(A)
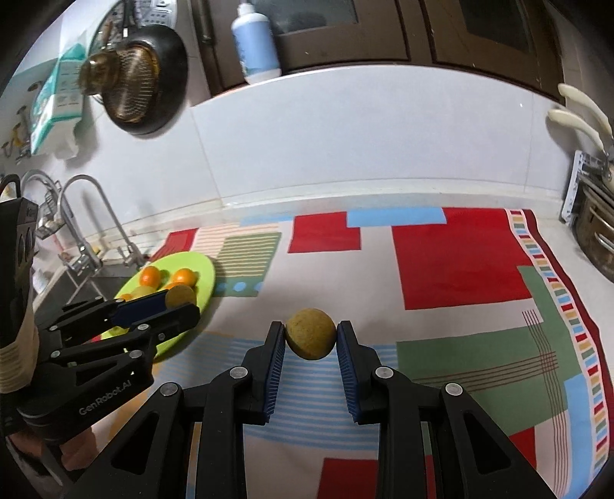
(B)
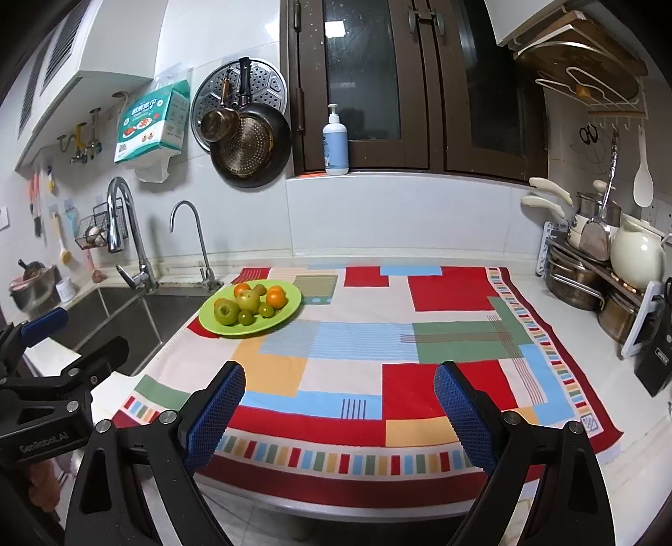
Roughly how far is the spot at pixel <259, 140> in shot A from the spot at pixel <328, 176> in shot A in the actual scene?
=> 12.9 cm
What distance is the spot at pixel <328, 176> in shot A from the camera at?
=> 36.8 cm
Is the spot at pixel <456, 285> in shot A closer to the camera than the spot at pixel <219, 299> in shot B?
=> Yes
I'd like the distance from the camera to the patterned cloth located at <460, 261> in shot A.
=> 26.2 cm
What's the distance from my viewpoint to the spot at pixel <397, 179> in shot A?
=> 35.0 cm
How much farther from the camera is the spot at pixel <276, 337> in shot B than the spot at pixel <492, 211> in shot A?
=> 13.4 cm
